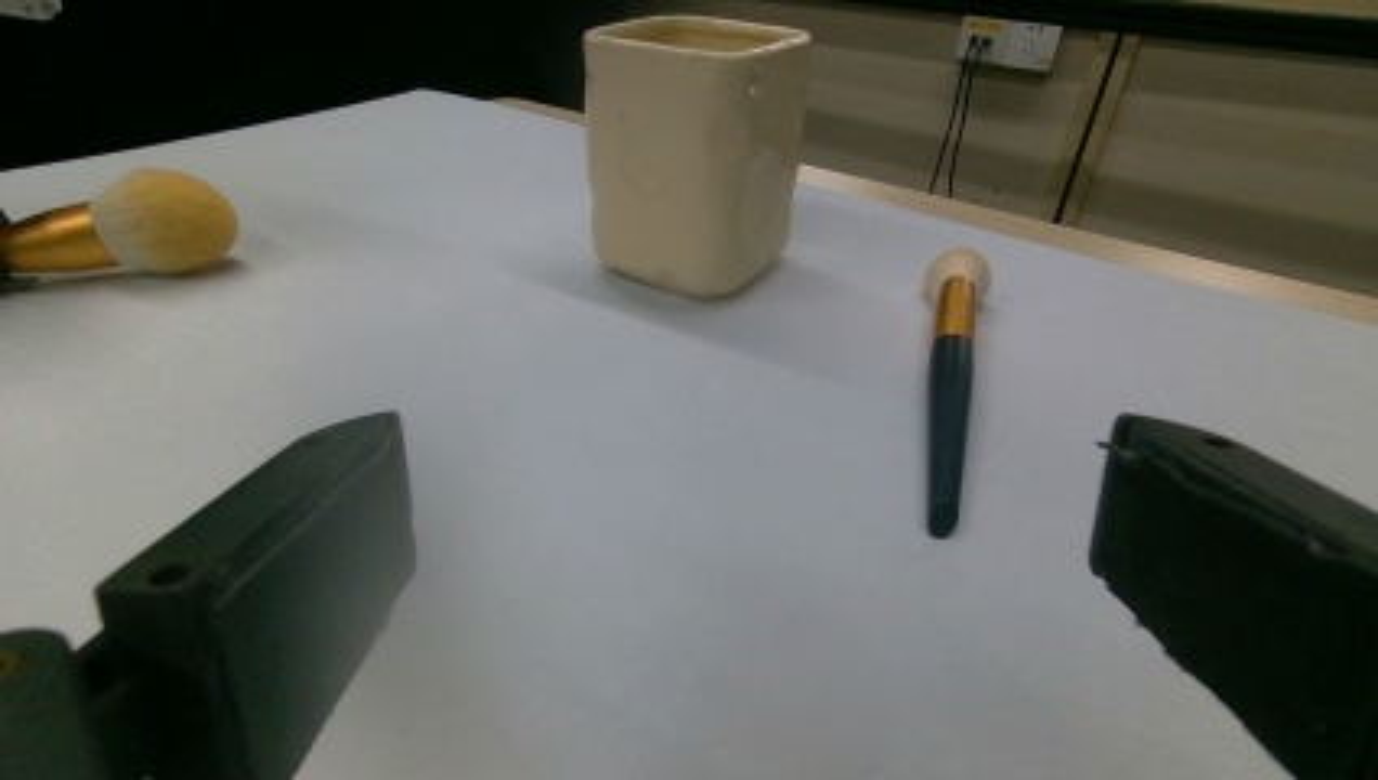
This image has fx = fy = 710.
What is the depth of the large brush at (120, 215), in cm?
32.3
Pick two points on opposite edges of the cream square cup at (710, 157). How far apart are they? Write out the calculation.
True size ≈ 9.6 cm
Opposite edges: (589, 157), (797, 157)
Apparent size = 797 - 589 = 208 px
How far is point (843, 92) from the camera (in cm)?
150.0
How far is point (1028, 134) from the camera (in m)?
1.355
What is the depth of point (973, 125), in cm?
139.5
